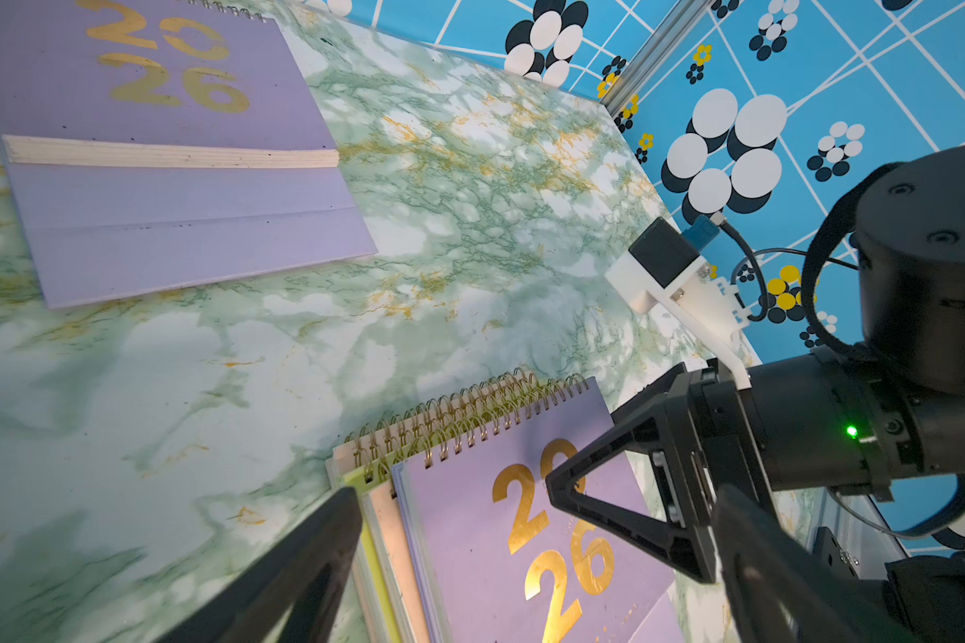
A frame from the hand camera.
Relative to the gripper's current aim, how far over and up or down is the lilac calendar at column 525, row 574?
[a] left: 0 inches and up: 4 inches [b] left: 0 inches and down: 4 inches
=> [b]
